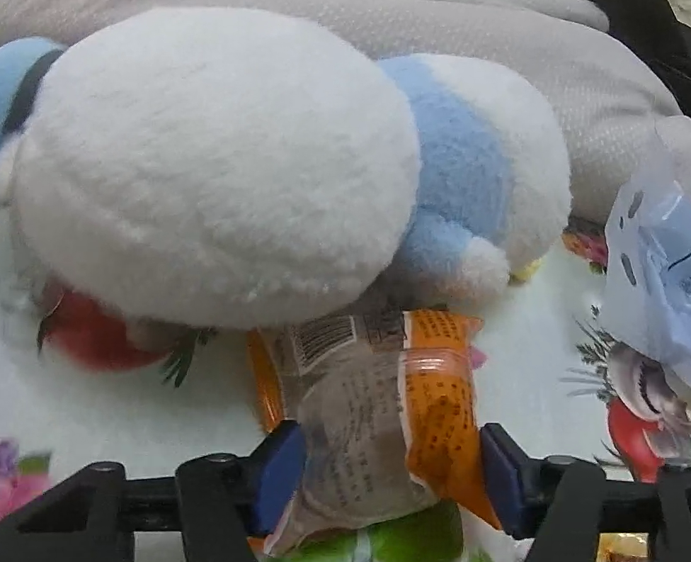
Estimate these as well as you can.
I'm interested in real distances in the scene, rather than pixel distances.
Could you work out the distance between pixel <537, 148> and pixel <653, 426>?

15.3 cm

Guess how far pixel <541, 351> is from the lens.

24.3 cm

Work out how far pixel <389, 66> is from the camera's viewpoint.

19.9 cm

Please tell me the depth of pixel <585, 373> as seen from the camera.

24.1 cm

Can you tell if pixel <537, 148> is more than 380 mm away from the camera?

nope

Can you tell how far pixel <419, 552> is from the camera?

16.1 cm

